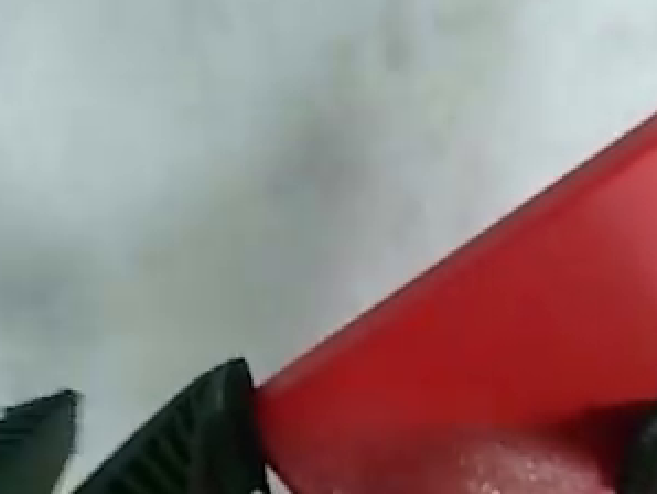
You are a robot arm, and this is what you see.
Need depth of the red triangle located at x=519, y=316 from the camera. Answer in centimeters.
12.0 centimetres
how far away is the red triangle located at x=519, y=316 from point x=649, y=181
Answer in centimeters.
2.2 centimetres
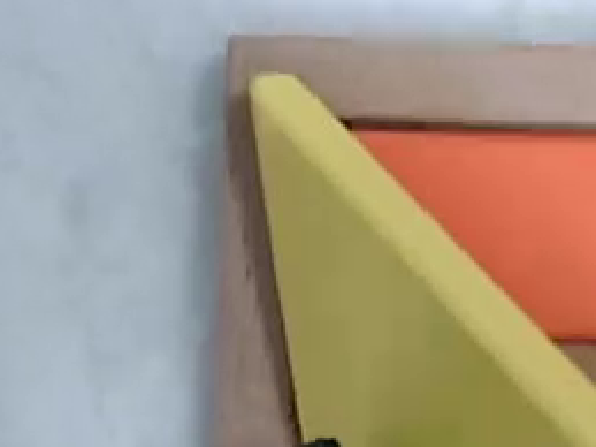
Need depth of point x=307, y=282 from the camera. Answer in centimeters.
15.0 centimetres
how far away is point x=77, y=425 from the square wooden tray located at x=574, y=56
Answer in centimeters.
9.2 centimetres
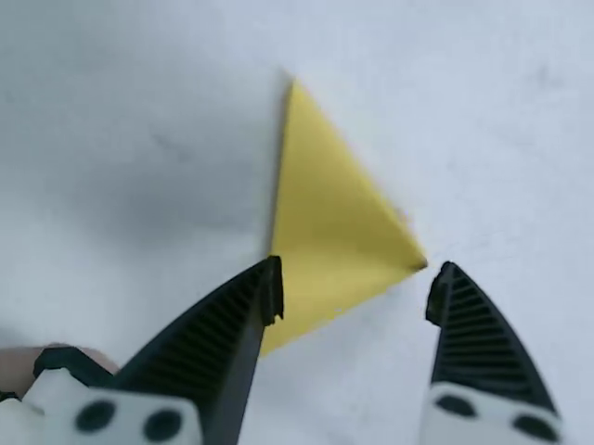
Need depth of point x=469, y=98 from the camera. Answer in centimeters.
13.0 centimetres
how far away is point x=572, y=62 from point x=469, y=98
Answer in centimeters.
3.1 centimetres
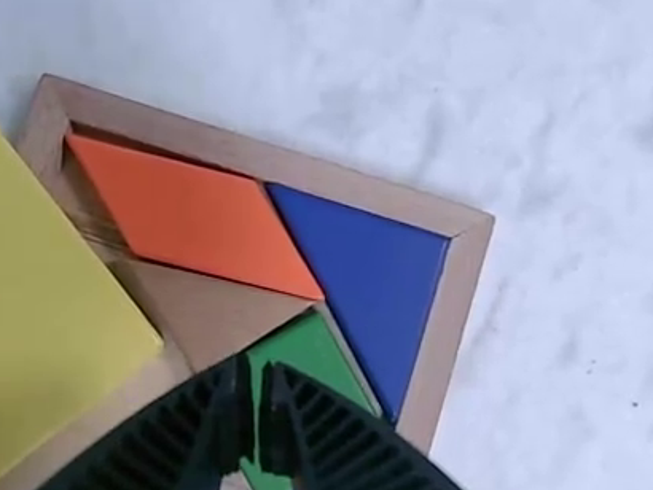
Need depth of the dark blue triangle located at x=383, y=285 from the camera. Answer in centimeters.
18.7 centimetres
how far away is the orange parallelogram located at x=196, y=220 from the dark blue triangle located at x=383, y=285
Answer in centimeters.
5.0 centimetres
